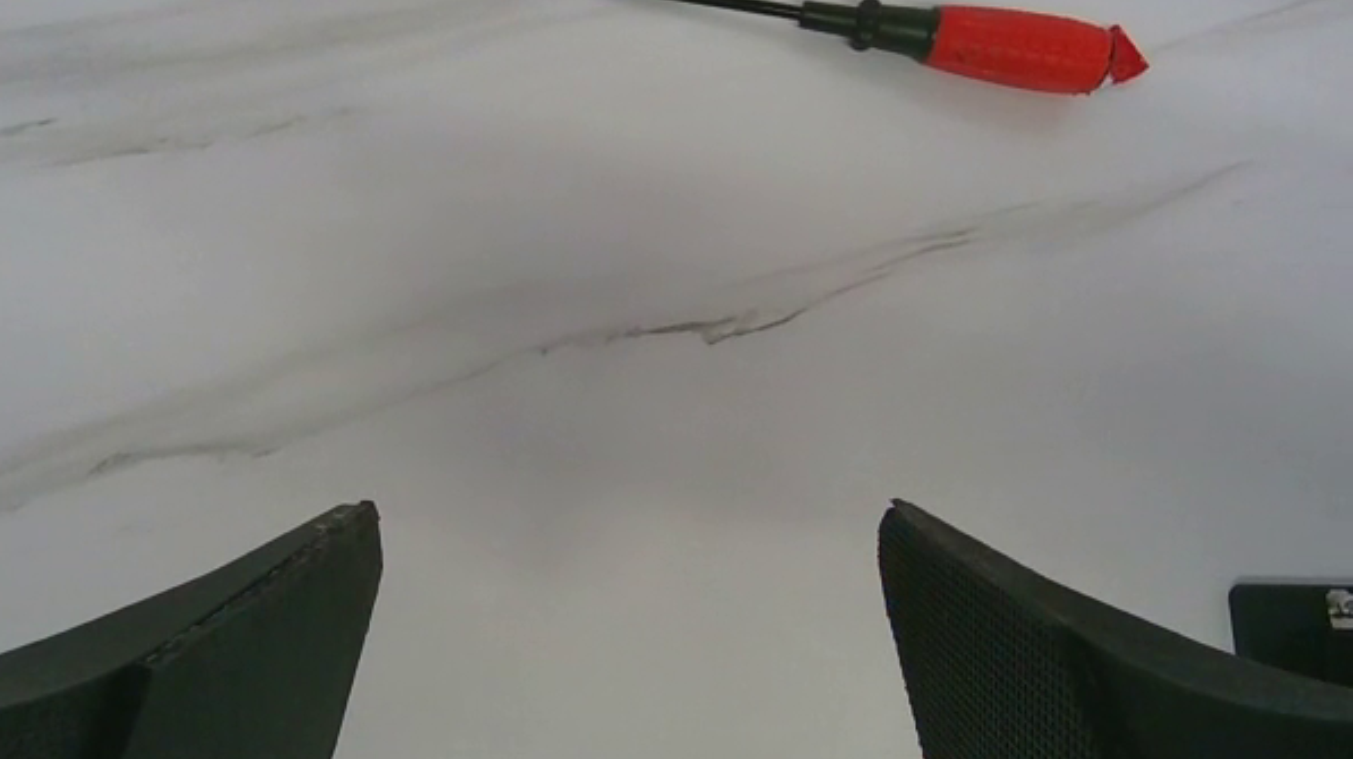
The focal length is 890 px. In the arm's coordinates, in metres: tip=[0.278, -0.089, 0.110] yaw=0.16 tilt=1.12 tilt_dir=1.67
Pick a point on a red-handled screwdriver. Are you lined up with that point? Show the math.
Red-handled screwdriver: at (1018, 48)
Spot straight below the gripper: (565, 558)
Offset right in the picture ≈ 0.140 m
Offset up in the picture ≈ 0.158 m
Picture right, in the arm's axes = (cos(yaw), sin(yaw)) = (cos(0.16), sin(0.16)) = (0.987, 0.159)
Picture up, in the arm's axes = (-sin(yaw), cos(yaw)) = (-0.159, 0.987)
Move = offset right * picture right + offset up * picture up = 0.140 * (0.987, 0.159) + 0.158 * (-0.159, 0.987) = (0.113, 0.178) m
Goal = tip + move = (0.278, -0.089) + (0.113, 0.178) = (0.391, 0.089) m
Distance to move = sqrt(0.113^2 + 0.178^2) = 0.211 m
Lined up (within 0.02 m)? 0.211 >= 0.02, so no
